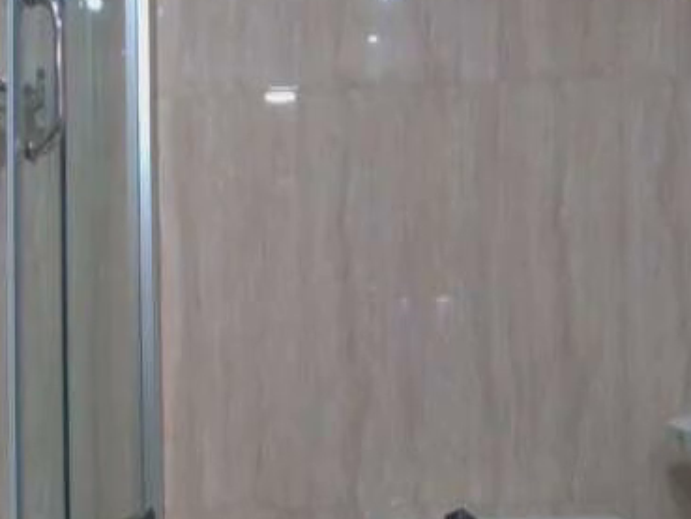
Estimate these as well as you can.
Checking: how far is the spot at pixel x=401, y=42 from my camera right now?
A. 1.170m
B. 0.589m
A. 1.170m
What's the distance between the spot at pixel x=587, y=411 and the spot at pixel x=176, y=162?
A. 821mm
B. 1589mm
A. 821mm
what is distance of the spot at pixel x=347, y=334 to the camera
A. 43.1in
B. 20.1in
A. 43.1in
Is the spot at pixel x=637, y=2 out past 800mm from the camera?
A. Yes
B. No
A. Yes
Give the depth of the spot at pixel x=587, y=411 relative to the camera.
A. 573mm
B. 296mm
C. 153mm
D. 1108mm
D. 1108mm
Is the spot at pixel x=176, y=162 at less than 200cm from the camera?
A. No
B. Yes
B. Yes
